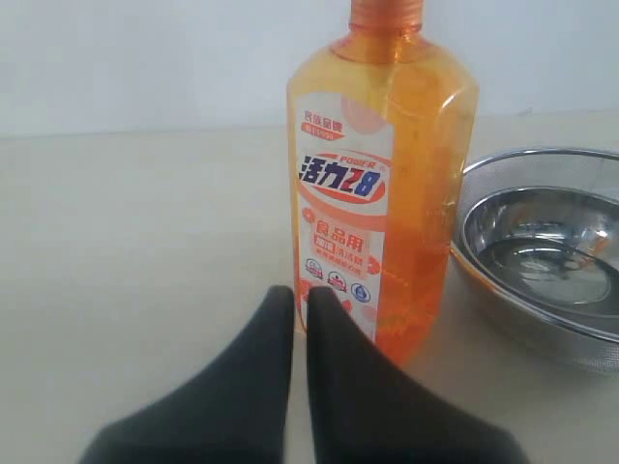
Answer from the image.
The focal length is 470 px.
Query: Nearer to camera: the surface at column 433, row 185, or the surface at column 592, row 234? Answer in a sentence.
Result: From the camera's viewpoint, the closer of the surface at column 433, row 185 and the surface at column 592, row 234 is the surface at column 433, row 185.
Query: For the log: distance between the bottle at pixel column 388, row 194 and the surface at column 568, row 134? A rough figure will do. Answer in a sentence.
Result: The distance from the bottle at pixel column 388, row 194 to the surface at column 568, row 134 is 19 inches.
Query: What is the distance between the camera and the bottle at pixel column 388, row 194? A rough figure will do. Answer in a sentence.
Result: Along the camera's viewing axis, the bottle at pixel column 388, row 194 is 10 inches out.
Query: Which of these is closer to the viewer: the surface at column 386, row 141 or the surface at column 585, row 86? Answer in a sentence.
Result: Of the surface at column 386, row 141 and the surface at column 585, row 86, the lower depth value goes to the surface at column 386, row 141.
